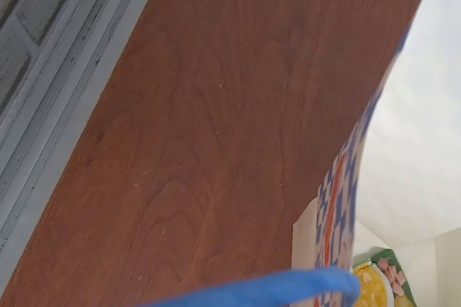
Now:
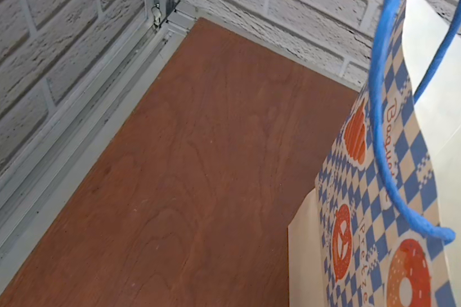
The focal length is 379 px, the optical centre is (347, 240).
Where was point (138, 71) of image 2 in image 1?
out of view
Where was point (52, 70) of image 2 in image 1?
[20, 3]
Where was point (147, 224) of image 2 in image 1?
[150, 202]
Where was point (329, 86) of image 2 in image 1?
out of view
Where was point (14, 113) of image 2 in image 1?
out of view
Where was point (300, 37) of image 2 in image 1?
out of view
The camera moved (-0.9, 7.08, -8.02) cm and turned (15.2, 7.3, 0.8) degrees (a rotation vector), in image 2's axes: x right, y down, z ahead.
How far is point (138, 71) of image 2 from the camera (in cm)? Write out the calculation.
Same point in image 1: out of view, so can't triangulate
Depth ~ 47.9 cm
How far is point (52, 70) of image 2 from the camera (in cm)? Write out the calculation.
Same point in image 1: (20, 3)
Lens distortion: small, but non-square pixels can throw off triangulation
Depth ~ 40.7 cm
